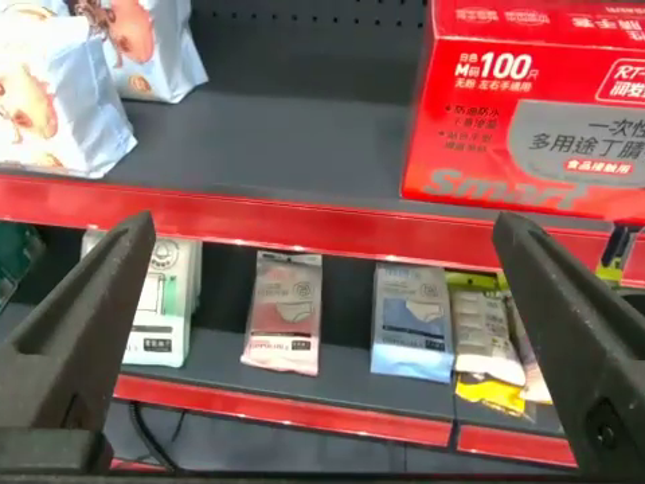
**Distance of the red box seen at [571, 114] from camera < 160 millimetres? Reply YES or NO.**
NO

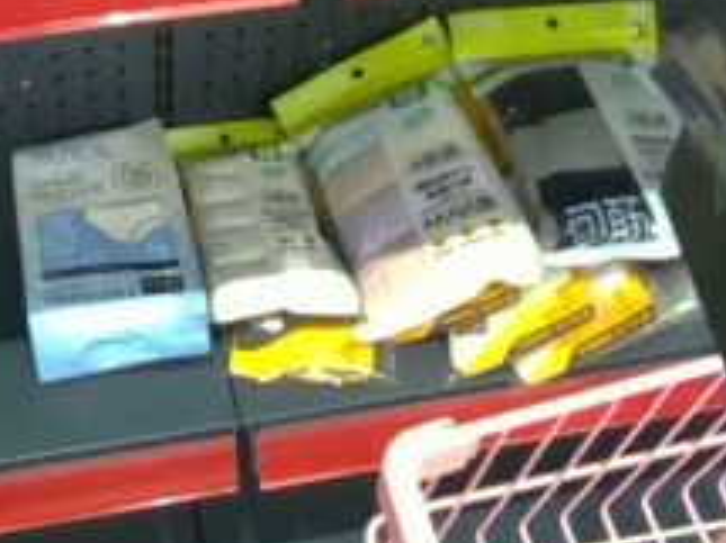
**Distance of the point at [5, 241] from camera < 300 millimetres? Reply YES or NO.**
NO

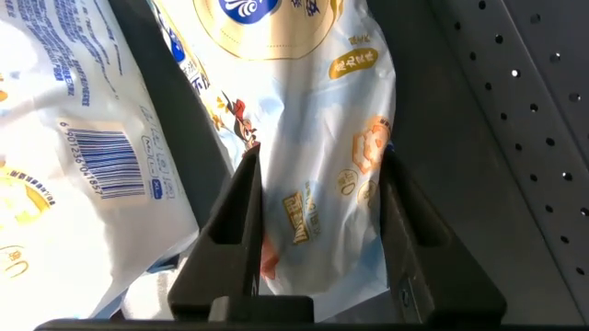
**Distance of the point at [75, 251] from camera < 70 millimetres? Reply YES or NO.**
NO

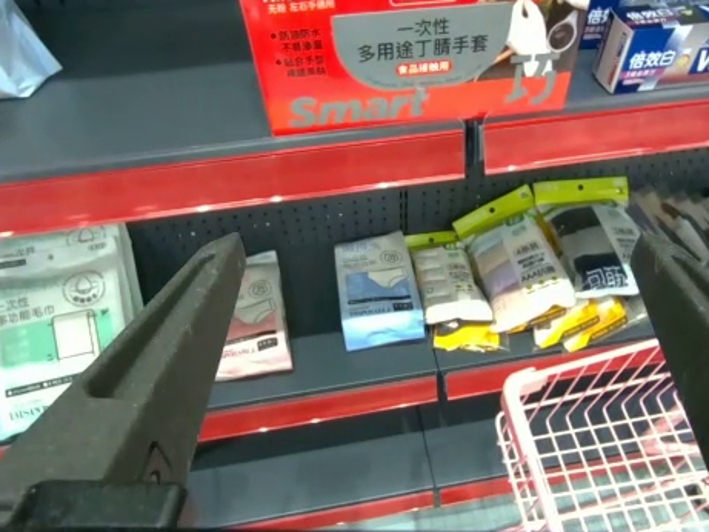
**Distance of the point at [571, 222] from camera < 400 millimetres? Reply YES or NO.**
NO

